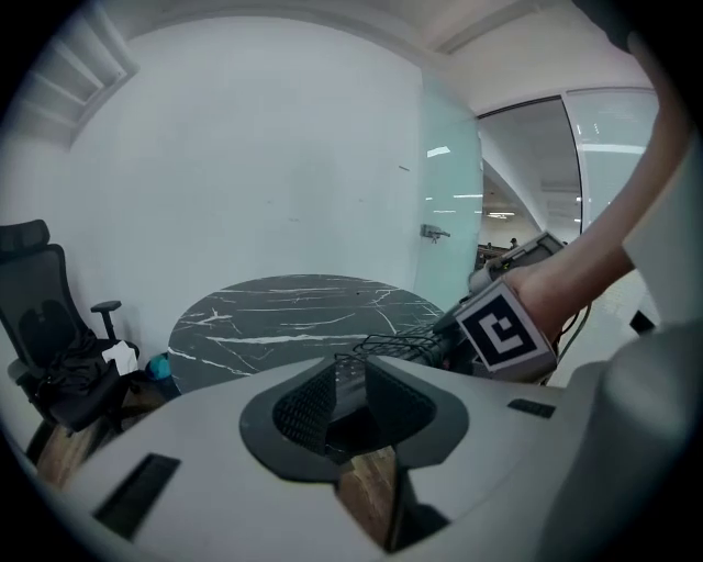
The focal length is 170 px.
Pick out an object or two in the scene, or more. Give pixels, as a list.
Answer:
- glass partition [448,165]

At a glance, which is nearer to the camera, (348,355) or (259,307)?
(348,355)

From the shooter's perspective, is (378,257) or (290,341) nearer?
(290,341)

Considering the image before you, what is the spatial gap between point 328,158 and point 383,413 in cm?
98.7

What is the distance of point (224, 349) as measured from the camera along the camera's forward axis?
0.251 meters

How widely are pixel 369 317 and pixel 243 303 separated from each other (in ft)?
1.247

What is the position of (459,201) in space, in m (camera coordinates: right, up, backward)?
(0.908, 0.640, -1.157)

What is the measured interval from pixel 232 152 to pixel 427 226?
3.598 ft

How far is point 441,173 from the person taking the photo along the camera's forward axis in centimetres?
103.8

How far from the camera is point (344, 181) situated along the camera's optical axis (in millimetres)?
818

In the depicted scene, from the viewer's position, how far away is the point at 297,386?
7.0 centimetres

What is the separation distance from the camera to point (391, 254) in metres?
1.030

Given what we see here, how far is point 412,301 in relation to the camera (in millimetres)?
597

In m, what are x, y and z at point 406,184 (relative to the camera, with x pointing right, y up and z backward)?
(0.368, 0.608, -0.962)

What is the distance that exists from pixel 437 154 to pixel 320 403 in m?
1.517

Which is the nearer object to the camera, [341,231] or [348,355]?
[348,355]

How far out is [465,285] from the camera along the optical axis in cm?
137.5

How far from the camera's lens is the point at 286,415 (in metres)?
0.060
